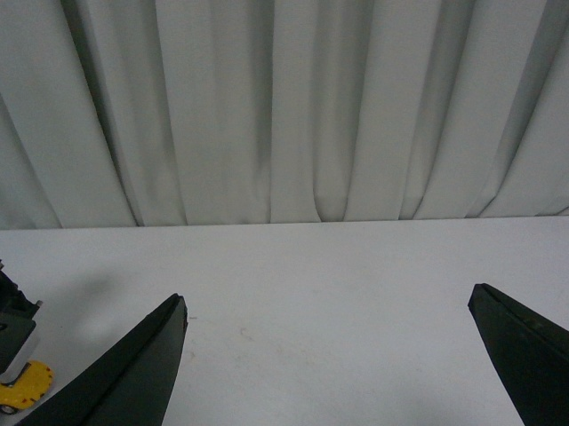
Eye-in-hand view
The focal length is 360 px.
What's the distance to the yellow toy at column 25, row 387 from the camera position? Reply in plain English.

The distance between the camera and the yellow toy at column 25, row 387 comes out to 32 centimeters.

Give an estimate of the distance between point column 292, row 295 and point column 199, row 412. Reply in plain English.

Between point column 292, row 295 and point column 199, row 412, the distance is 18 centimeters.

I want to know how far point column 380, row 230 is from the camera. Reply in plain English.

Point column 380, row 230 appears at a camera distance of 60 centimeters.

